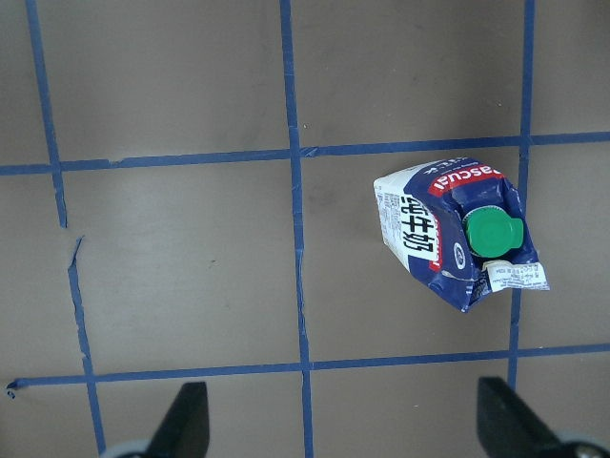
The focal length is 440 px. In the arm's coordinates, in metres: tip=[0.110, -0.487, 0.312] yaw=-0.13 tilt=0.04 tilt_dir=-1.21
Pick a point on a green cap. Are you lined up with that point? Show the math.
Green cap: pixel (494, 233)
Where the gripper would land: (313, 241)
Offset right in the image ≈ 0.108 m
Offset up in the image ≈ 0.035 m
Image right, in the arm's axes = (cos(yaw), sin(yaw)) = (cos(-0.13), sin(-0.13)) = (0.992, -0.130)
Image up, in the arm's axes = (-sin(yaw), cos(yaw)) = (0.130, 0.992)
Move = offset right × image right + offset up × image up = 0.108 × (0.992, -0.130) + 0.035 × (0.130, 0.992) = (0.112, 0.021) m
Target = tip + move = (0.110, -0.487) + (0.112, 0.021) = (0.222, -0.466) m
Distance to move = √(0.112² + 0.021²) = 0.114 m
Lined up (within 0.02 m)? 0.114 ≥ 0.02, so no
